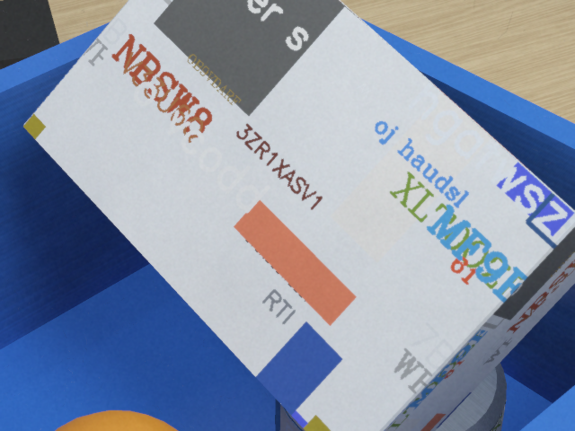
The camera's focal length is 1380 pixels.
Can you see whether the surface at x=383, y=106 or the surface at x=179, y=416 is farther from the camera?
surface at x=179, y=416
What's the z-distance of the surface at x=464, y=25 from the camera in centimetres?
78.4
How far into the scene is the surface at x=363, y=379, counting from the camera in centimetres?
41.7
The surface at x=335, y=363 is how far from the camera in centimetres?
42.1
